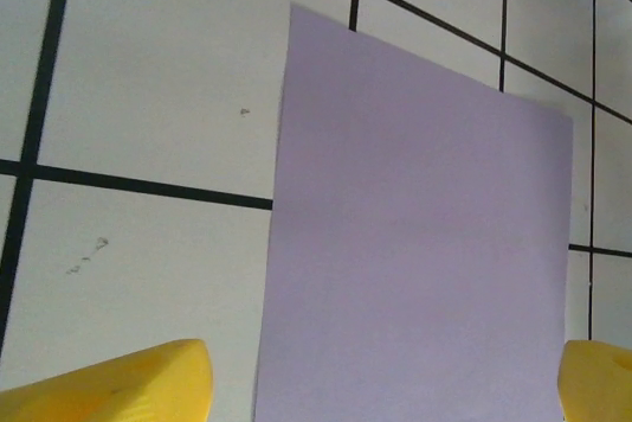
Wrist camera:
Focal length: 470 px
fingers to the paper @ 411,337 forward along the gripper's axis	0.087 metres
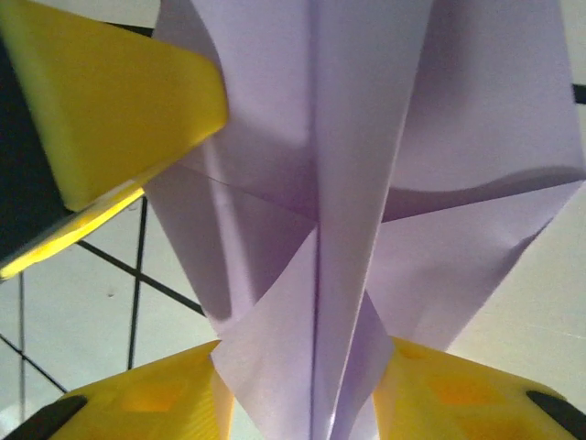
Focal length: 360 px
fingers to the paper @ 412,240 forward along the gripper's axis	0.020 metres
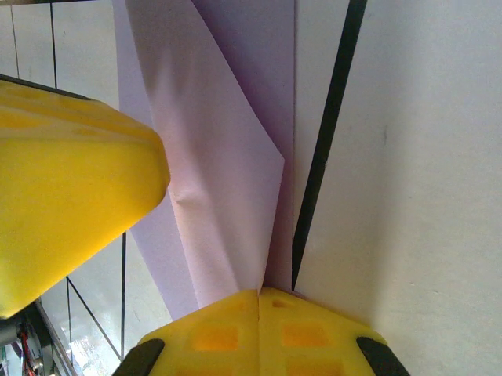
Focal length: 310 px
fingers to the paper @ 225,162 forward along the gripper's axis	0.023 metres
